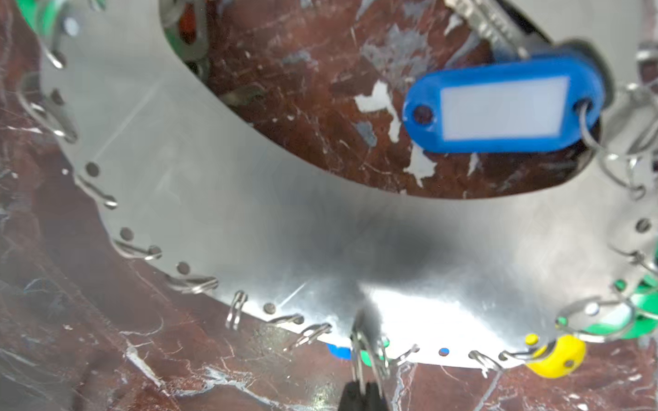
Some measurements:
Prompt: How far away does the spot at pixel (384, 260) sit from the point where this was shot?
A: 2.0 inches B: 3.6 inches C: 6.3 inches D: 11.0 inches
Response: B

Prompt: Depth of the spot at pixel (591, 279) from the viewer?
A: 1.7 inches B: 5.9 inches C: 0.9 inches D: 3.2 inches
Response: D

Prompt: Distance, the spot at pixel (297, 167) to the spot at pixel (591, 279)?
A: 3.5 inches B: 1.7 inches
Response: A

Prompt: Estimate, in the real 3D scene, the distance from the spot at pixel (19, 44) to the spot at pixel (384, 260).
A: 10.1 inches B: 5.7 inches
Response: B

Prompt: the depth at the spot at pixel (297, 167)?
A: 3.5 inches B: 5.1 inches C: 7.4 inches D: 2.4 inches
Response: A

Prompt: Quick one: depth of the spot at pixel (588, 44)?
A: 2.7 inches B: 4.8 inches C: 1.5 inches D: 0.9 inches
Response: A

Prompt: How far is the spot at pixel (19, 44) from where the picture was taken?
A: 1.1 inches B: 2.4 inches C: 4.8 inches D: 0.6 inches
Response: C

